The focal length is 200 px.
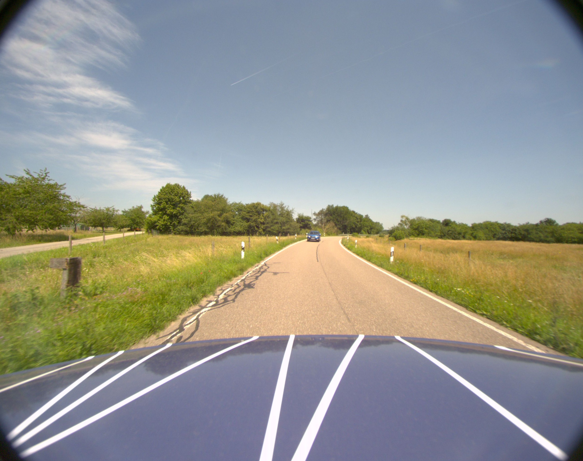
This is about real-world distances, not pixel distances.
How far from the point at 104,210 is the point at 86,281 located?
55.3 metres

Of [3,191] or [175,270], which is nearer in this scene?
[175,270]

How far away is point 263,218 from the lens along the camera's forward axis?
56859 mm

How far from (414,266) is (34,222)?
33800mm

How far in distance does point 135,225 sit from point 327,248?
71823mm

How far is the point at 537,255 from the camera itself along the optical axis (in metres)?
23.1

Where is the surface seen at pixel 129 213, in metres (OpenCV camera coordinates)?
(-52.47, -6.09, 65.79)

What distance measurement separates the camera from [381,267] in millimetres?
10051

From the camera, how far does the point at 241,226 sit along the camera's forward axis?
5437cm

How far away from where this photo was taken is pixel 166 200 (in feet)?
152

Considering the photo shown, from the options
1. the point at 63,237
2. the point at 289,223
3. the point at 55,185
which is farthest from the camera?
the point at 289,223

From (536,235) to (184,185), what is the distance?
118 metres

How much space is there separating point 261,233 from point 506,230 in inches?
3738

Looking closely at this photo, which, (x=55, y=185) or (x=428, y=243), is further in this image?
(x=428, y=243)

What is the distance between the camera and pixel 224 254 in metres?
10.8

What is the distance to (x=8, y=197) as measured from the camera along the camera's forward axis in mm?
18627

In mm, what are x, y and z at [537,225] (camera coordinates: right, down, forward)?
(90443, -2590, 75754)

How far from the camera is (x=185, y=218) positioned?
4666 cm

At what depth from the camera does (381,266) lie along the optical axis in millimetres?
9904

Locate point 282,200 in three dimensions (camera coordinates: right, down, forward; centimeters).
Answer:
(-322, -1022, 6513)

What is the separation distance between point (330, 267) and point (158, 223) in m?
48.0

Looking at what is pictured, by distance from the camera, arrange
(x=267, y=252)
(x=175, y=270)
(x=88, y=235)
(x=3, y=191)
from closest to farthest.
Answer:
1. (x=175, y=270)
2. (x=267, y=252)
3. (x=3, y=191)
4. (x=88, y=235)

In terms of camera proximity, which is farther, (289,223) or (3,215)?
(289,223)
